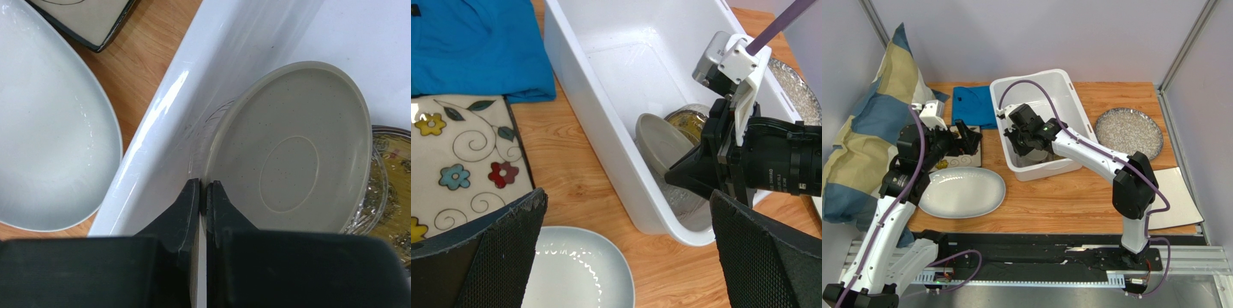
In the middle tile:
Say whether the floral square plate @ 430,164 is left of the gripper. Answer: yes
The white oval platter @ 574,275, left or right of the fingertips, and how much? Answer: left 7.2 centimetres
